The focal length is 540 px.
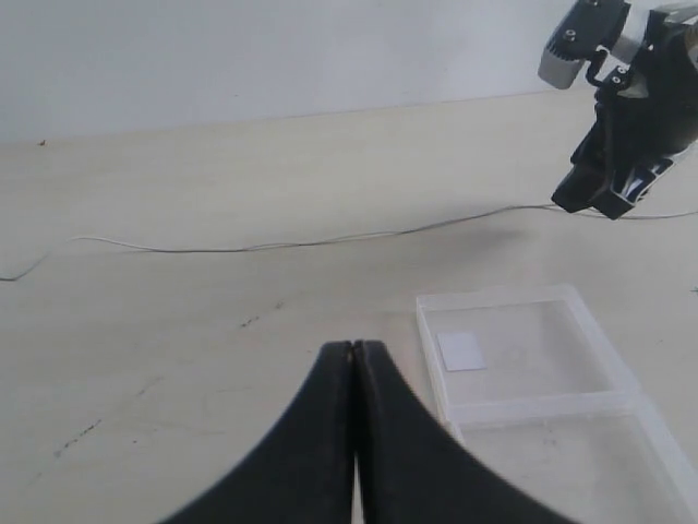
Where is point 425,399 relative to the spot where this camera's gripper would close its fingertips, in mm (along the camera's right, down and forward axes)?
(45, 64, 201)

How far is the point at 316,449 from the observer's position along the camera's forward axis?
7.5cm

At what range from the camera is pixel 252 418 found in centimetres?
31.5

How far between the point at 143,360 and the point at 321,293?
0.13 metres

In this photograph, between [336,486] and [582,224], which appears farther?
[582,224]

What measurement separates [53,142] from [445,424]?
558 mm

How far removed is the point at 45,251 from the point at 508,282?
0.38 m

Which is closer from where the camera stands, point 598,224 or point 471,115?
point 598,224

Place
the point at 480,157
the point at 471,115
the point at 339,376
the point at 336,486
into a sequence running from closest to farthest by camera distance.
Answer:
the point at 336,486 → the point at 339,376 → the point at 480,157 → the point at 471,115

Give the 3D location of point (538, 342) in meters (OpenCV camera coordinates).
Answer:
(0.125, 0.068, 0.353)

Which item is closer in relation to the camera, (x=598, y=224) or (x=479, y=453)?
(x=479, y=453)

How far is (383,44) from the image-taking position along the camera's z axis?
0.63 meters

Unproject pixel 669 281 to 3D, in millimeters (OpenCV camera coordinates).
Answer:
(235, 32, 396)

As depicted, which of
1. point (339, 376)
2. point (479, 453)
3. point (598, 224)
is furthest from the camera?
point (598, 224)

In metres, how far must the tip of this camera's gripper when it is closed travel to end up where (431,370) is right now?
0.23

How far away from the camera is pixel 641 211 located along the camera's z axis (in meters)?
0.47

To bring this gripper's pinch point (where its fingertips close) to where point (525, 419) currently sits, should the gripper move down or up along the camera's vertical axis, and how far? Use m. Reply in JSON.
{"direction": "down", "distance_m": 0.071}

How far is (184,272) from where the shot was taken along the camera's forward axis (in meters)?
0.43

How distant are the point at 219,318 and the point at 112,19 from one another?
14.66 inches

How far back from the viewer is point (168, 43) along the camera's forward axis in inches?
23.24

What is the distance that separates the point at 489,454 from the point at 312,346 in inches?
5.02

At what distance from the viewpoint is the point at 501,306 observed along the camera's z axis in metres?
0.38

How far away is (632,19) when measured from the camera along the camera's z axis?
0.32m

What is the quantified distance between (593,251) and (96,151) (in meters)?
0.52

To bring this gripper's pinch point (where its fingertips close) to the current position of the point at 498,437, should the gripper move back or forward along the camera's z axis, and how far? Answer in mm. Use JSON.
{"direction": "forward", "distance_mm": 179}

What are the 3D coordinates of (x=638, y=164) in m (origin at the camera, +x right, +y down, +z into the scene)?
(0.185, -0.047, 0.345)

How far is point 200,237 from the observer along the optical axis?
466 mm
